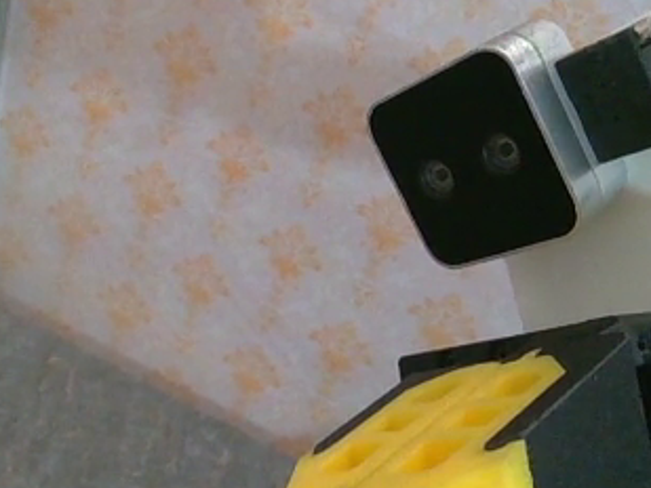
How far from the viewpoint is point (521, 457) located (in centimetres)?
11.5

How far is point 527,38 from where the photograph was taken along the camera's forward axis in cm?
16.7

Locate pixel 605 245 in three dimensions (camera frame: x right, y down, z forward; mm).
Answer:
(61, 0, 183)

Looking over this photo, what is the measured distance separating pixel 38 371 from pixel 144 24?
0.313 metres

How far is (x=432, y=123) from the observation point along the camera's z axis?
17.9cm

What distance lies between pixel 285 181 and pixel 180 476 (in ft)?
0.840

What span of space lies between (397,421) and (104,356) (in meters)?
0.707

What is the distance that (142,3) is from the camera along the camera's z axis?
2.302ft

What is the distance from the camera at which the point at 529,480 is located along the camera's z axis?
0.377 ft

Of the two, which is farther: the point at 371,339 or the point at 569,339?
the point at 371,339

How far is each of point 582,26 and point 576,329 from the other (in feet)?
1.588

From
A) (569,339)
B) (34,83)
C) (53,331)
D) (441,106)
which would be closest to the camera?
(569,339)

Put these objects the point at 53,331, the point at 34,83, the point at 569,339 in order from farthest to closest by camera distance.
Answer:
the point at 53,331 → the point at 34,83 → the point at 569,339

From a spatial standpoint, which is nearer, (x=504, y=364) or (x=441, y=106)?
(x=504, y=364)

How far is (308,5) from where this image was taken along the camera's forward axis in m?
0.654

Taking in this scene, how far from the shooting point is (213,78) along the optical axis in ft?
2.290

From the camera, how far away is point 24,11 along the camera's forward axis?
0.742 meters

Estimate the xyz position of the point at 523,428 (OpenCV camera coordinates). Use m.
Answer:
(0.029, 0.027, 0.119)

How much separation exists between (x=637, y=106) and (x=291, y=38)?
0.529 metres

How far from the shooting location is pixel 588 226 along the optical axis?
18.5cm

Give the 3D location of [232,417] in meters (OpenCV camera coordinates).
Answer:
(-0.089, 0.166, 0.783)

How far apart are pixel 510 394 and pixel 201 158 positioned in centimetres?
60.8

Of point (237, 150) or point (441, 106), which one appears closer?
point (441, 106)
